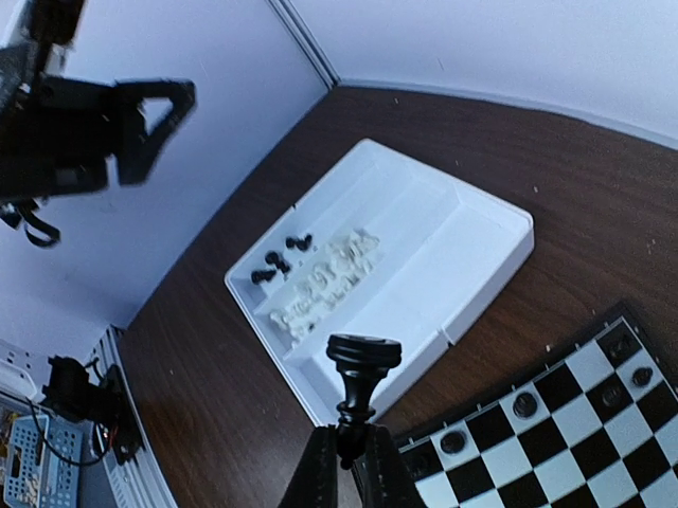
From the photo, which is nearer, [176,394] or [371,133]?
[176,394]

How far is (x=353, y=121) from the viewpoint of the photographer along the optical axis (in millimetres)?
597

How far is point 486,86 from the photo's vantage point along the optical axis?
48.7 centimetres

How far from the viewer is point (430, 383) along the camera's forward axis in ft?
1.002

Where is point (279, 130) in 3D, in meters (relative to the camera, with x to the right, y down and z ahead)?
(-0.141, -0.260, 0.740)

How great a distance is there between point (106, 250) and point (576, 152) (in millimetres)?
774

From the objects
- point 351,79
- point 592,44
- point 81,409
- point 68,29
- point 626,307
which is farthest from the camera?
point 351,79

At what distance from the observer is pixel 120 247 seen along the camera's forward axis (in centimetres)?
60.2

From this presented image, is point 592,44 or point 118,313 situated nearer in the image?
point 592,44

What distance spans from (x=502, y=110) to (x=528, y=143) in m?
0.082

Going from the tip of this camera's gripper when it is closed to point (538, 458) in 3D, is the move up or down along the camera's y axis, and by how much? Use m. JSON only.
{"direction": "down", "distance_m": 0.102}

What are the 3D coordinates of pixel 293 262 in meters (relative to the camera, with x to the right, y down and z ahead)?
(-0.066, 0.015, 0.467)

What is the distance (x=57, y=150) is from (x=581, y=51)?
0.513 meters

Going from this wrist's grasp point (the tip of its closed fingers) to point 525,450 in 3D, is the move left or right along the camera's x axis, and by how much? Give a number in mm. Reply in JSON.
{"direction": "right", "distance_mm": 137}

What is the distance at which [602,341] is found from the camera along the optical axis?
0.233 m

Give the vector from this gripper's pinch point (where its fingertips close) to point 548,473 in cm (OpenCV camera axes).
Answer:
(15.0, 11.1, 11.0)

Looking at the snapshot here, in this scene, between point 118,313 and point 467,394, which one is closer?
point 467,394

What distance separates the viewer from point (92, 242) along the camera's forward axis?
562 mm

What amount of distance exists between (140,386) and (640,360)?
0.650m

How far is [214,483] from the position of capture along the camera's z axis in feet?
1.124

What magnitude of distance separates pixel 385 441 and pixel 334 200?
0.432 m

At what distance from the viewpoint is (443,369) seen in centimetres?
30.7

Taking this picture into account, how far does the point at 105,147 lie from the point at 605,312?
1.284ft

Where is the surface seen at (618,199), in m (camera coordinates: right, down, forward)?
(0.287, -0.054, 0.299)

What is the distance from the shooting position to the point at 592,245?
0.961 ft

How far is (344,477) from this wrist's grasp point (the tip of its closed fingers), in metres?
0.250

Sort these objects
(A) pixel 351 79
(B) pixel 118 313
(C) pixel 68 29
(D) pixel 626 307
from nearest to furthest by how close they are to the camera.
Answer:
(C) pixel 68 29
(D) pixel 626 307
(B) pixel 118 313
(A) pixel 351 79
